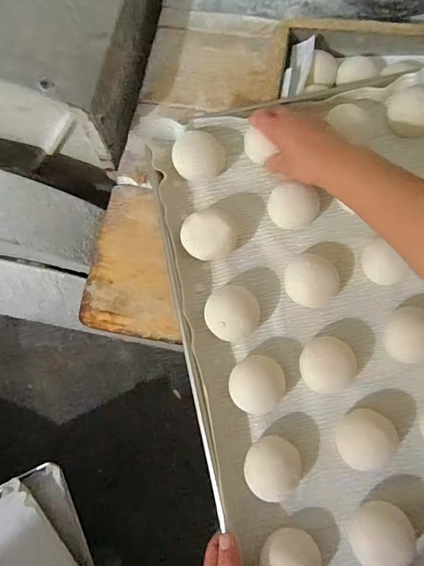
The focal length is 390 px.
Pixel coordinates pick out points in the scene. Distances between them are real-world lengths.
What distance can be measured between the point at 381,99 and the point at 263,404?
1.396 ft

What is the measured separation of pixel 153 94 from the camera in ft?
2.088

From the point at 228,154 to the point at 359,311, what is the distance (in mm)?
261

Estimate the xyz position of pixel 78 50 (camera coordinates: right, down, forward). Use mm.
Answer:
(-172, -312, 535)

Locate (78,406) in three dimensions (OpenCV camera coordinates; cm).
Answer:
(-41.4, 39.4, 135.1)

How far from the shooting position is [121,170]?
619 mm

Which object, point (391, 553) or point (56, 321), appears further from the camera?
point (56, 321)

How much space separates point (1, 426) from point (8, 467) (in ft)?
0.390

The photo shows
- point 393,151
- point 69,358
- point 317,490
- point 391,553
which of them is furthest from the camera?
point 69,358

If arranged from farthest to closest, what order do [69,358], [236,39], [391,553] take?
1. [69,358]
2. [236,39]
3. [391,553]

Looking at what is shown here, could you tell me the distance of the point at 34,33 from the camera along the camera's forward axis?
0.529 metres

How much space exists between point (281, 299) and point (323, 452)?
17.8 cm

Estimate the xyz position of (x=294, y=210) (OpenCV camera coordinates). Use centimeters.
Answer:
(10.7, -9.2, 47.7)

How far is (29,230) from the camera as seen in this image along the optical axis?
25.60 inches

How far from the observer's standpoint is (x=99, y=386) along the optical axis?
54.23 inches

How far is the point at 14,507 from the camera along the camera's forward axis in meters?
0.977

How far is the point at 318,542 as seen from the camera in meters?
0.412

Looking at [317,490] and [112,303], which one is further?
[112,303]

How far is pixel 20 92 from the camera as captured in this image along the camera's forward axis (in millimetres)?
539

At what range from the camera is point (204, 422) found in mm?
430

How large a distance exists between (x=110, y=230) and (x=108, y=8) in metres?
0.304

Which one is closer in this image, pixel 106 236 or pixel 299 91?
pixel 299 91

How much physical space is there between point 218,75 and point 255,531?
0.635 m
